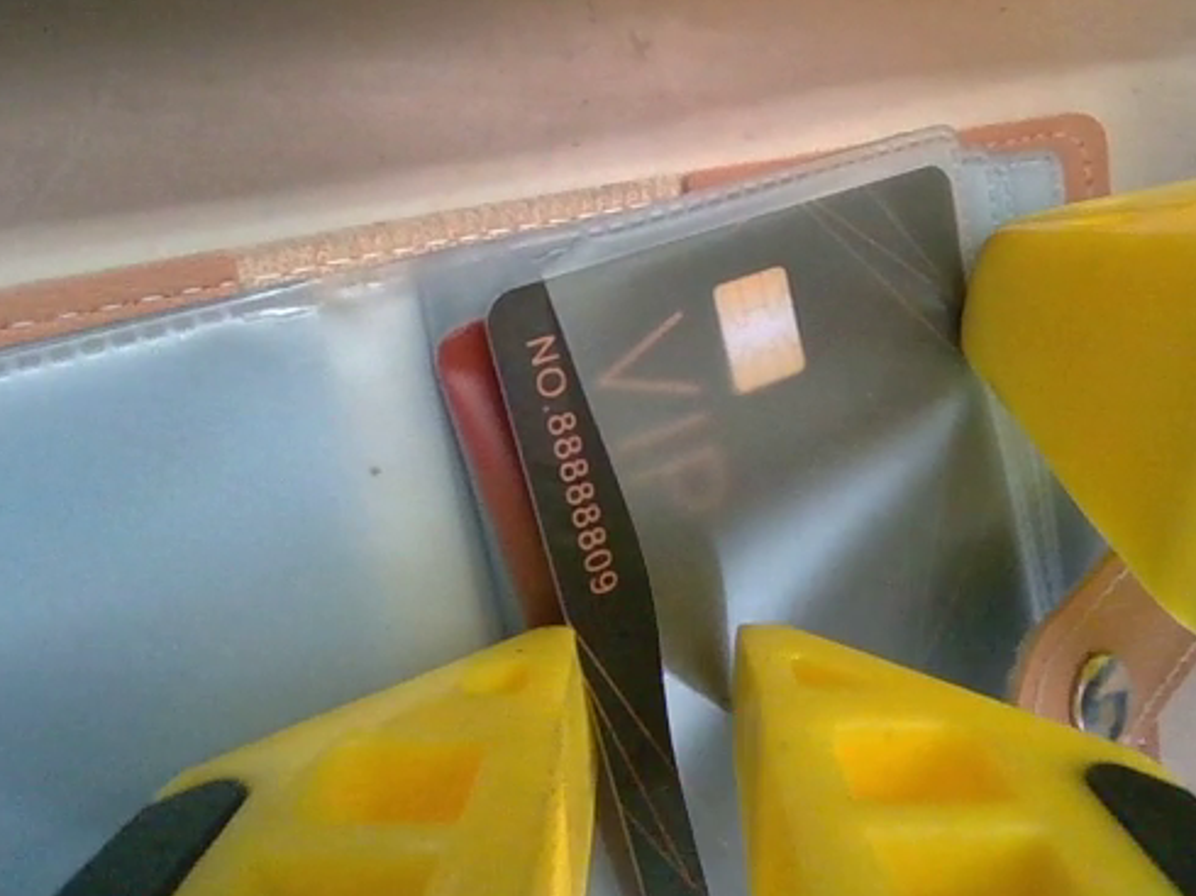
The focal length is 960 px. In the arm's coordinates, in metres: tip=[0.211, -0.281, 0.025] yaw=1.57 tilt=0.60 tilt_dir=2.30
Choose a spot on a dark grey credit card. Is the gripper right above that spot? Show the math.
Dark grey credit card: pixel (772, 440)
Spot straight below the gripper: (661, 669)
Gap right in the picture ~ 0.013 m
Gap up in the picture ~ 0.022 m
Picture right, in the arm's axes = (cos(yaw), sin(yaw)) = (cos(1.57), sin(1.57)) = (0.001, 1.000)
Picture up, in the arm's axes = (-sin(yaw), cos(yaw)) = (-1.000, 0.001)
Move = gap right * picture right + gap up * picture up = 0.013 * (0.001, 1.000) + 0.022 * (-1.000, 0.001) = (-0.022, 0.013) m
New position = tip + move = (0.211, -0.281) + (-0.022, 0.013) = (0.189, -0.268) m
Distance to move = sqrt((-0.022)**2 + 0.013**2) = 0.026 m
Lined up (within 0.02 m)? 0.026 >= 0.02, so no
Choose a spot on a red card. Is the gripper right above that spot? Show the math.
Red card: pixel (506, 484)
Spot straight below the gripper: (661, 669)
Gap right in the picture ~ -0.014 m
Gap up in the picture ~ 0.020 m
Picture right, in the arm's axes = (cos(yaw), sin(yaw)) = (cos(1.57), sin(1.57)) = (0.001, 1.000)
Picture up, in the arm's axes = (-sin(yaw), cos(yaw)) = (-1.000, 0.001)
Move = gap right * picture right + gap up * picture up = -0.014 * (0.001, 1.000) + 0.020 * (-1.000, 0.001) = (-0.020, -0.014) m
New position = tip + move = (0.211, -0.281) + (-0.020, -0.014) = (0.191, -0.295) m
Distance to move = sqrt((-0.020)**2 + (-0.014)**2) = 0.024 m
Lined up (within 0.02 m)? 0.024 >= 0.02, so no
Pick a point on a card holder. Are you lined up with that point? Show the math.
Card holder: pixel (89, 318)
Spot straight below the gripper: (661, 669)
Gap right in the picture ~ -0.048 m
Gap up in the picture ~ 0.037 m
Picture right, in the arm's axes = (cos(yaw), sin(yaw)) = (cos(1.57), sin(1.57)) = (0.001, 1.000)
Picture up, in the arm's axes = (-sin(yaw), cos(yaw)) = (-1.000, 0.001)
Move = gap right * picture right + gap up * picture up = -0.048 * (0.001, 1.000) + 0.037 * (-1.000, 0.001) = (-0.037, -0.048) m
New position = tip + move = (0.211, -0.281) + (-0.037, -0.048) = (0.174, -0.329) m
Distance to move = sqrt((-0.037)**2 + (-0.048)**2) = 0.061 m
Lined up (within 0.02 m)? 0.061 >= 0.02, so no
